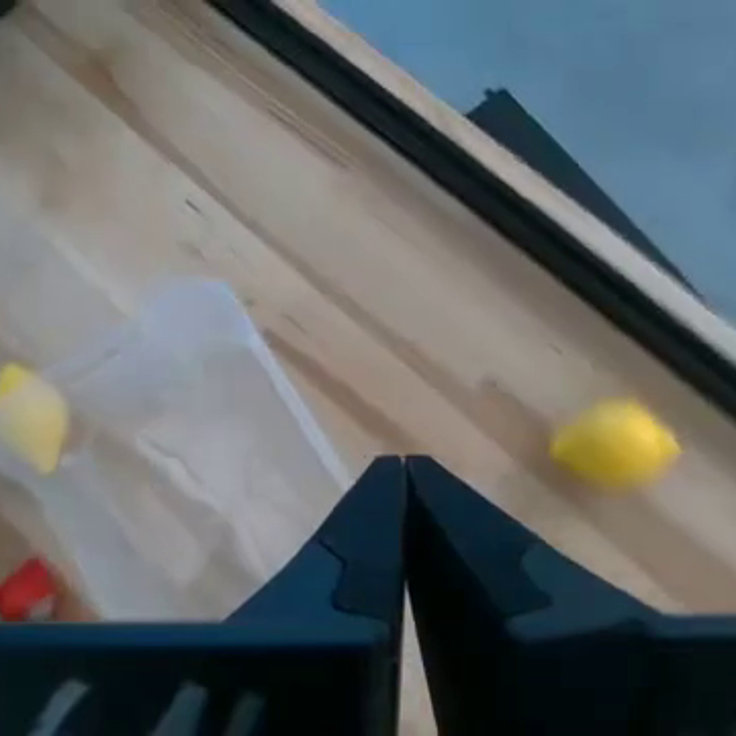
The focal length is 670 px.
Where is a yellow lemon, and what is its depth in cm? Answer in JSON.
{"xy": [616, 448], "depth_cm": 34.5}
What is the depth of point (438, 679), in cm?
8.2
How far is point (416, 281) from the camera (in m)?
0.403
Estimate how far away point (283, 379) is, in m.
0.395
